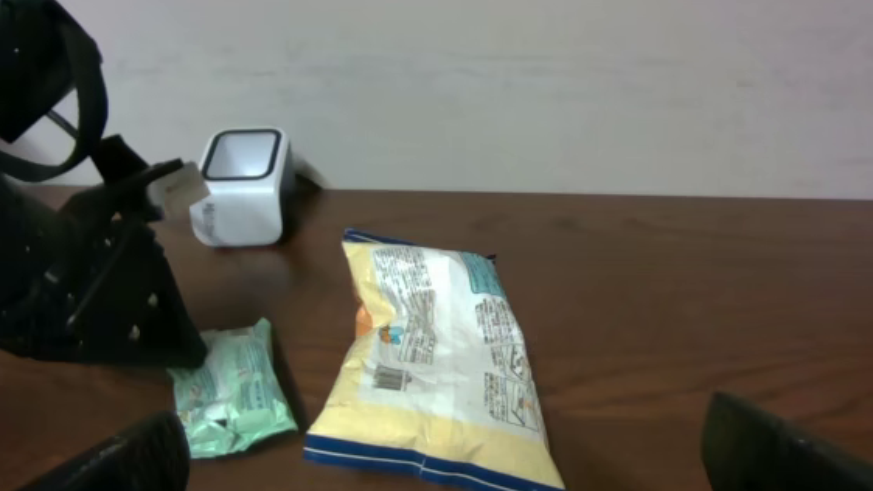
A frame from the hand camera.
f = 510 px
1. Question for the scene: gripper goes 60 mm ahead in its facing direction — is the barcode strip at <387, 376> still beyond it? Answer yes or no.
yes
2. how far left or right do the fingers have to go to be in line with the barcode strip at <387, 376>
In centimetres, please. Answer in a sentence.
Compared with the fingertips, the barcode strip at <387, 376> sits off to the side by 2.5 cm left.
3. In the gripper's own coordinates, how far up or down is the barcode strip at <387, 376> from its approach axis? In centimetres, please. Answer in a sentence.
In gripper coordinates, the vertical correction needed to align with the barcode strip at <387, 376> is 9.3 cm down.
